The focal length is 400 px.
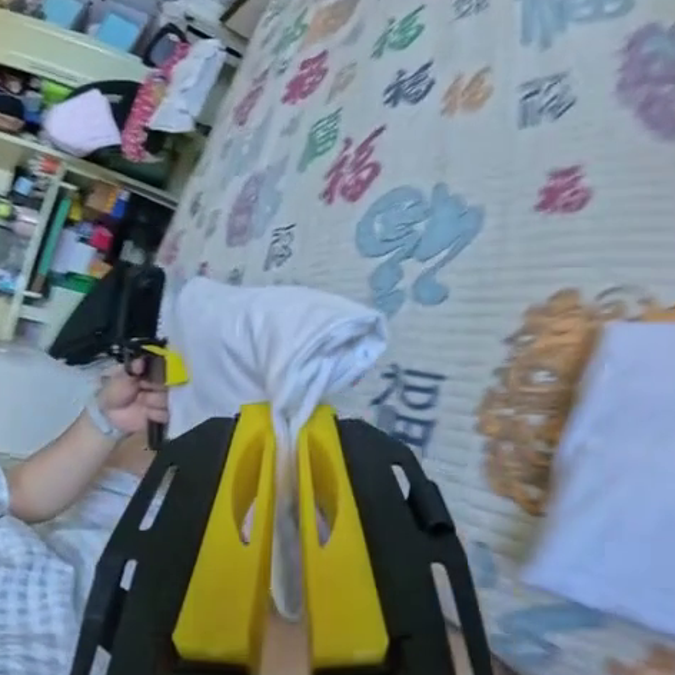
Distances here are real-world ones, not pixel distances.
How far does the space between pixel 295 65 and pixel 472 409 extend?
91.5cm

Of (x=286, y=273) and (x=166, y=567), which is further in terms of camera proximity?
(x=286, y=273)

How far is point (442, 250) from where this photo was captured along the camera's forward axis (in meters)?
0.413

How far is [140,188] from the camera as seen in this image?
8.360 ft

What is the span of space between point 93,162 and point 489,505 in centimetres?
302.9

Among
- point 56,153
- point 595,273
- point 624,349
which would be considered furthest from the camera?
point 56,153

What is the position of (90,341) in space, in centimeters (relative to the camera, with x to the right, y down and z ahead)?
(-61.8, -1.2, 89.5)

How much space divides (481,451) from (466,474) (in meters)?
0.023

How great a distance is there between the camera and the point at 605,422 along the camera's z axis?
22.0 centimetres

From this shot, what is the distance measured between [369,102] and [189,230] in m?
0.647

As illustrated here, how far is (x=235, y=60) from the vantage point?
2.197 m

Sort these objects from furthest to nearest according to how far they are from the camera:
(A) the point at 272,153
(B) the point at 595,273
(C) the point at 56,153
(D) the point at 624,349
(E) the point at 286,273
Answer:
(C) the point at 56,153 > (A) the point at 272,153 > (E) the point at 286,273 > (B) the point at 595,273 > (D) the point at 624,349

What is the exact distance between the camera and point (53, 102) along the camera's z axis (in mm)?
2114

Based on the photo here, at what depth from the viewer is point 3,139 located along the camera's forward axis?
6.253ft

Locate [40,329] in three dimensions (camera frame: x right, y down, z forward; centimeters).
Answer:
(-203.8, -13.8, 232.1)

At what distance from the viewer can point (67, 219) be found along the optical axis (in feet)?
8.364

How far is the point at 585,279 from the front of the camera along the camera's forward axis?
0.297 metres

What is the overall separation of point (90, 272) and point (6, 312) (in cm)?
72.1

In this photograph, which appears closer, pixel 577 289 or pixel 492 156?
pixel 577 289

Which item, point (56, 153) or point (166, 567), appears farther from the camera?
point (56, 153)

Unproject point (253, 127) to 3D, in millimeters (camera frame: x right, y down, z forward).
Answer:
(-190, -520, 920)

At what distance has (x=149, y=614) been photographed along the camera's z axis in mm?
52

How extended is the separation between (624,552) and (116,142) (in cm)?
234.0
